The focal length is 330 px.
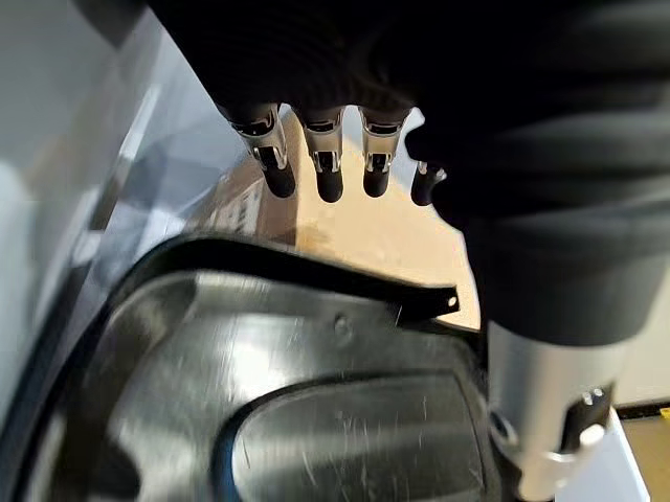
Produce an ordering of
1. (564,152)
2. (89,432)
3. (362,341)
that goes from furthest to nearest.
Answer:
(362,341) → (89,432) → (564,152)

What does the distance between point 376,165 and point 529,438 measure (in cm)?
13.2

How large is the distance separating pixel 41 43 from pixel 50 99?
22mm

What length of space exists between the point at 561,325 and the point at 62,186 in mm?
217

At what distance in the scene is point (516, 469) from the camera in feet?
0.246

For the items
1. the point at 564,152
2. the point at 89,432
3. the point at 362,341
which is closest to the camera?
the point at 564,152

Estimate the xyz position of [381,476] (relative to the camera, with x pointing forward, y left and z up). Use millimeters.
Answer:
(163, -19, -103)

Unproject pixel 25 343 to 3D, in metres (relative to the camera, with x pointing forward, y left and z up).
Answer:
(0.152, 0.148, -0.034)

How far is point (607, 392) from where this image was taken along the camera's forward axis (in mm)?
61

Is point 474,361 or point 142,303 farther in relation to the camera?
point 474,361

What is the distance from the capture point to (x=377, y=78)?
0.218 ft

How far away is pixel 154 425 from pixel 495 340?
0.129 metres

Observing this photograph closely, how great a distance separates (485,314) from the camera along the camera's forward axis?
2.66 inches

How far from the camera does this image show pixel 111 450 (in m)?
0.119

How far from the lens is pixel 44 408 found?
11.5cm

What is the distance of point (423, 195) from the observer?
0.547 ft

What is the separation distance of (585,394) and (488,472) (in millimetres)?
173

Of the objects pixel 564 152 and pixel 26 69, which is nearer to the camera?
pixel 564 152

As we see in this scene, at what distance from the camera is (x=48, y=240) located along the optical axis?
164 mm

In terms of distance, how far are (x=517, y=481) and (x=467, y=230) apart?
62 millimetres

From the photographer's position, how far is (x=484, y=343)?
7.0cm

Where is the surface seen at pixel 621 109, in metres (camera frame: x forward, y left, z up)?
(0.043, -0.037, 0.021)

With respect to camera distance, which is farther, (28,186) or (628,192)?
(28,186)
